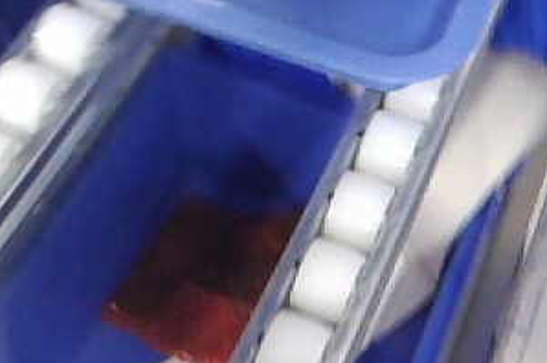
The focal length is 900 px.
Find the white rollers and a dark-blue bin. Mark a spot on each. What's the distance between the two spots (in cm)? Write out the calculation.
White rollers: pixel (329, 274), depth ≈ 34.0 cm
Dark-blue bin: pixel (55, 354), depth ≈ 83.3 cm
Difference across the image ≈ 27.5 cm
Depth difference = 83.3 − 34.0 = 49.3 cm
Total distance = √(difference across the image² + depth difference²) = √(27.5² + 49.3²) = 56.5 cm
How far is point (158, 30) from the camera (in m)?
0.408
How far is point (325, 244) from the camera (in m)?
0.353
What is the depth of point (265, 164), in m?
0.918
